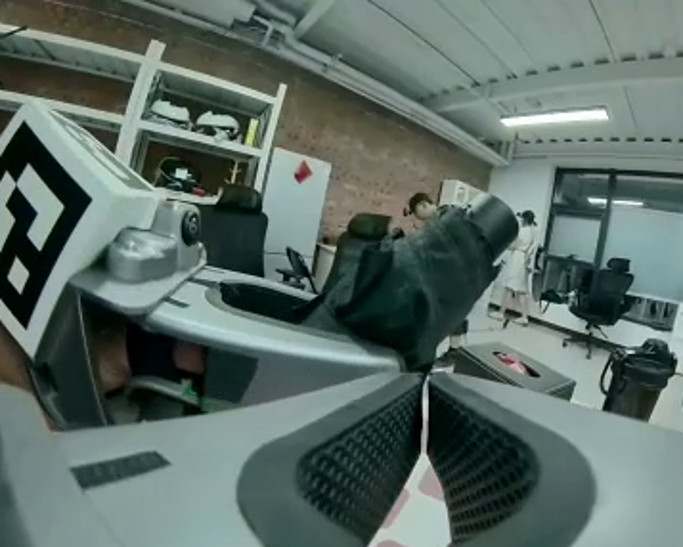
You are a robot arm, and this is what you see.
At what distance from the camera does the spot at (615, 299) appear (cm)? Depth: 251.7 cm.
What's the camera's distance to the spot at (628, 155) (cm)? The spot at (628, 155) sits about 252.7 cm away.
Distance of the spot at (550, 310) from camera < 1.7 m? Nope.
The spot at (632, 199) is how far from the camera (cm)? It's 270.2 cm away.
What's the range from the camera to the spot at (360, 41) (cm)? The camera is 252.9 cm from the spot at (360, 41).
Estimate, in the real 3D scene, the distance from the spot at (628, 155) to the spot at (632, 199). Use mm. Straight line: 677 mm.
